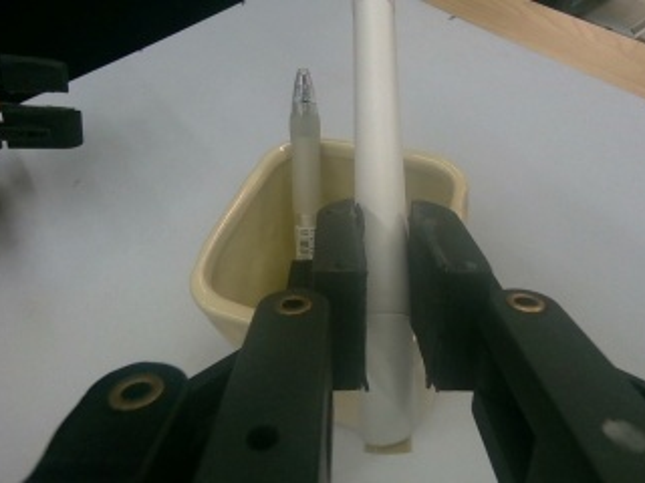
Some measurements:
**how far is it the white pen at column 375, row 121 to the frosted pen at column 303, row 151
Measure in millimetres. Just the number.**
63

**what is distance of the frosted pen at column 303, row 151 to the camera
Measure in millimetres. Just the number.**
171

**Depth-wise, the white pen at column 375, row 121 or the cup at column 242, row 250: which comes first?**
white pen

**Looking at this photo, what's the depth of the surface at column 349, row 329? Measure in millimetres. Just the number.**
81

